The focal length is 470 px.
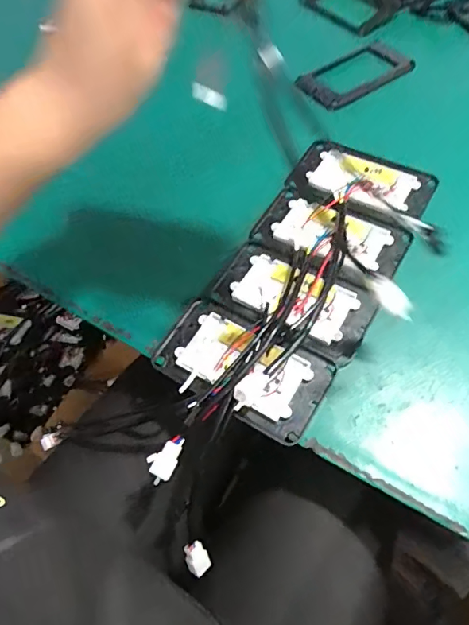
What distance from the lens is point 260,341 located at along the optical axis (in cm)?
41.5

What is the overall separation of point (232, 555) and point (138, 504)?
0.106 meters

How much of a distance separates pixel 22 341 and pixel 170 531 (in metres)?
0.753

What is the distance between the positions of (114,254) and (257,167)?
0.619ft

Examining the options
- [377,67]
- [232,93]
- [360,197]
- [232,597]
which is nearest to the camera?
[232,93]

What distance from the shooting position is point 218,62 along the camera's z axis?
0.327m

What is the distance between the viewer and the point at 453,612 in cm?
83.6

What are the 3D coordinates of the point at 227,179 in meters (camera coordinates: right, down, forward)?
(-0.007, -0.146, 0.511)

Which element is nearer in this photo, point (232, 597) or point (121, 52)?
point (121, 52)

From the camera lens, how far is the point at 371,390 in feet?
1.350

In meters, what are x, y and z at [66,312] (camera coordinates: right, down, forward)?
(-0.395, 0.001, 1.096)

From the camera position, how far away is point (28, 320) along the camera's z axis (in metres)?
1.097

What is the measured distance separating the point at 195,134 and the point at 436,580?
897mm

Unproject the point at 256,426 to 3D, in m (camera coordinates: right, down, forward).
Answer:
(0.019, 0.098, 0.401)

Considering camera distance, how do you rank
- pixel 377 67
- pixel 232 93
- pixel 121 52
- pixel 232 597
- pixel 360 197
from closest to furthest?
pixel 121 52, pixel 232 93, pixel 232 597, pixel 360 197, pixel 377 67

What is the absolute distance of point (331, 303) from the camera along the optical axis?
1.479 feet

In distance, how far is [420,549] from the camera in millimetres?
891

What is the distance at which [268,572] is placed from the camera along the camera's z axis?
1.434ft

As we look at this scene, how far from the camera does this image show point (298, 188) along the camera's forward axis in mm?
537

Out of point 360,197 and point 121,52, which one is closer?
point 121,52

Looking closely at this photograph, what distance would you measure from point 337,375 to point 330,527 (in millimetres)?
149

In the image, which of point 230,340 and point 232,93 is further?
point 230,340

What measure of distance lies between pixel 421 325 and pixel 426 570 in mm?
664
